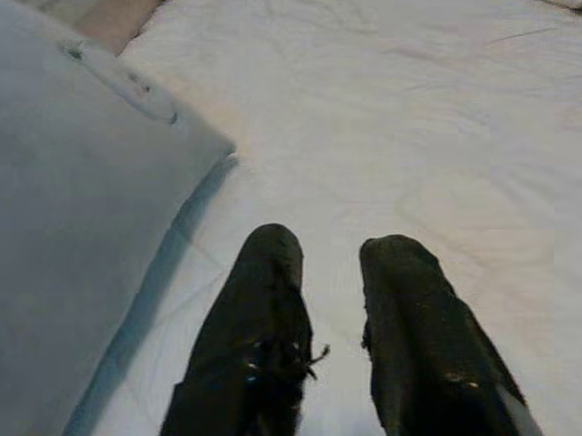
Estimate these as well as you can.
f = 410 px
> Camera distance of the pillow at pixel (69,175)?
0.213 m
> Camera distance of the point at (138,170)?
0.256 m
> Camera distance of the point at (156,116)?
0.292 m
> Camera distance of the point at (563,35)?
0.536 m
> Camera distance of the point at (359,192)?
0.331 m
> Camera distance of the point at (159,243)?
0.274 m
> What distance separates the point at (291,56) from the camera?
0.562 m
